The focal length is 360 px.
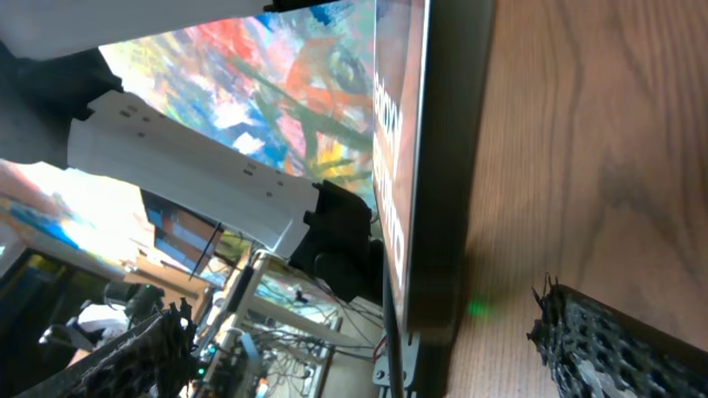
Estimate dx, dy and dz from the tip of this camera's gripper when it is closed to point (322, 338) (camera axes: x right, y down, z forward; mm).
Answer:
(-128, 605, 1524)

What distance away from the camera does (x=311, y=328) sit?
63.43 inches

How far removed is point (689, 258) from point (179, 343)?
10.25 inches

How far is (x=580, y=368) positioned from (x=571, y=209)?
24.3cm

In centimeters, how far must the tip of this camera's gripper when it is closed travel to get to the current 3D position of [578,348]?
5.3

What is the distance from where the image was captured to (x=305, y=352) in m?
2.216

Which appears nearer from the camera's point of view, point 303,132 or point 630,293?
point 630,293

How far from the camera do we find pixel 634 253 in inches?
8.97

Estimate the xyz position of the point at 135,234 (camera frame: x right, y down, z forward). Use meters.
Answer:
(-1.614, 0.282, 2.674)

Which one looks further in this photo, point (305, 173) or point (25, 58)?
point (305, 173)

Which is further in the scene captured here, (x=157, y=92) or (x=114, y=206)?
(x=114, y=206)

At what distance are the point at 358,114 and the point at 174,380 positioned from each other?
95.8 centimetres

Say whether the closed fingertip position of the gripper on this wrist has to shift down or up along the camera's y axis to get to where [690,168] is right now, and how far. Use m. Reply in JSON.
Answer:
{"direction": "up", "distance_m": 0.053}

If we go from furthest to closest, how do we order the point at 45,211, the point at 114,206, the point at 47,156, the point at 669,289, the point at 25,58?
the point at 45,211
the point at 114,206
the point at 47,156
the point at 25,58
the point at 669,289

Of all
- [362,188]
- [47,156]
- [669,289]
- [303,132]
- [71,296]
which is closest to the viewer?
[669,289]

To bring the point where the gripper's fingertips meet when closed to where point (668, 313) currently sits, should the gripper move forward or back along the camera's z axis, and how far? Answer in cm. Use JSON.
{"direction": "forward", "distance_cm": 10.3}

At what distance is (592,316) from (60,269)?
526.8 cm

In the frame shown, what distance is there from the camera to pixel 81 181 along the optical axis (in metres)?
2.148

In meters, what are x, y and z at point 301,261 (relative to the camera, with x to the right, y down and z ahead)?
(-0.043, 0.056, 0.315)

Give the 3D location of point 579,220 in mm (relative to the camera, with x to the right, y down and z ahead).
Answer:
(176, 18, 275)

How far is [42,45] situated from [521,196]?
15.50 inches

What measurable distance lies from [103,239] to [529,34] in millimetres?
3568

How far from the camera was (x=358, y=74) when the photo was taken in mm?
890

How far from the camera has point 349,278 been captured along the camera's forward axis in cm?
32.8

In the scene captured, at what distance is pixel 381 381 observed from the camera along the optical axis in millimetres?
325

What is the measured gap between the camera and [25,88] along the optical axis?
0.243m

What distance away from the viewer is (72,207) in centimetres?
260.9
